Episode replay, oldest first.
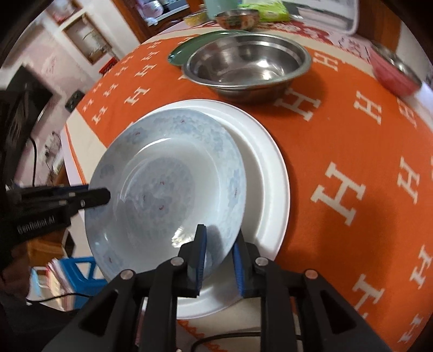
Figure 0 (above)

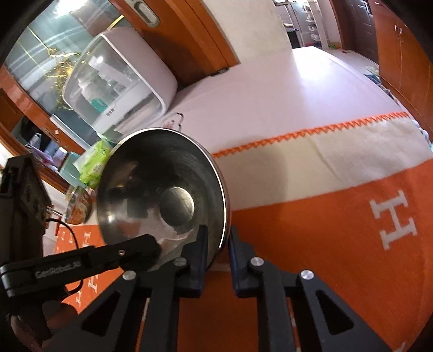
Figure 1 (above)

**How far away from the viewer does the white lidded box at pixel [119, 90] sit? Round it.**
I'd estimate 12 in.

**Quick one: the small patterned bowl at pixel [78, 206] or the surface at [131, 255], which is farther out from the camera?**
That would be the small patterned bowl at pixel [78, 206].

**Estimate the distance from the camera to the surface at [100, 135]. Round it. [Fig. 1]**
Its depth is about 17 in.

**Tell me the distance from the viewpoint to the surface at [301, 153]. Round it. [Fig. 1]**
The surface at [301, 153] sits about 6 in away.

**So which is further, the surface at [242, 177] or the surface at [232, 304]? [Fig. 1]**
It's the surface at [242, 177].

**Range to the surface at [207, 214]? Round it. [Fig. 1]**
Looks like 5 in.

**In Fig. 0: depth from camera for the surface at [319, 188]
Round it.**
5 in, roughly.

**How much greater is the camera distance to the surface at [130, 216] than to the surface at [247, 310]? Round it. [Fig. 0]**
2 in farther.

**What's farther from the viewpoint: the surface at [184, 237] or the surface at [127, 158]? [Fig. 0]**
The surface at [127, 158] is more distant.

